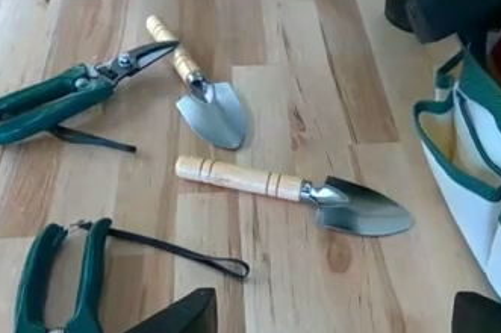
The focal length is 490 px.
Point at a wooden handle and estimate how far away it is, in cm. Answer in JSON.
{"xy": [202, 170], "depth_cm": 35.9}
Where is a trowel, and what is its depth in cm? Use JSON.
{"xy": [359, 212], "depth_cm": 35.4}
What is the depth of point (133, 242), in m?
0.335
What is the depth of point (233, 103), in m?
0.413
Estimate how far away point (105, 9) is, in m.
0.490
